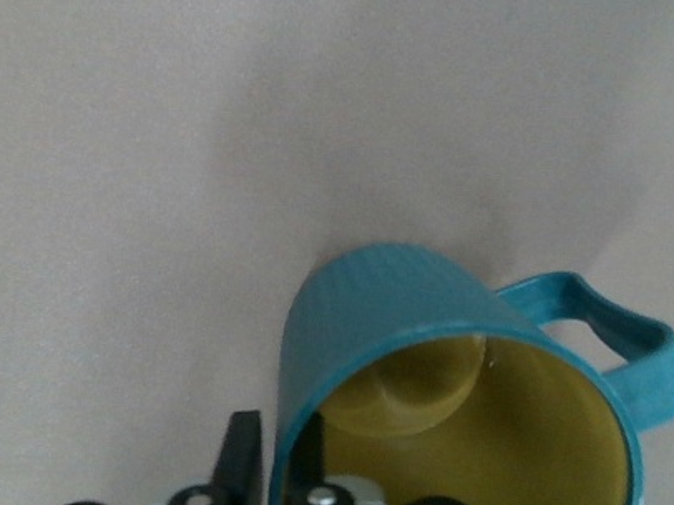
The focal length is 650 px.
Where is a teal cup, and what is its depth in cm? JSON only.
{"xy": [437, 389], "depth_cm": 22.9}
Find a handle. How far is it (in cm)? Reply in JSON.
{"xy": [651, 384], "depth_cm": 14.9}
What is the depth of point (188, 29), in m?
0.21
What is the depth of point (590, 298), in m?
0.20
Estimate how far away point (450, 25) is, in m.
0.21
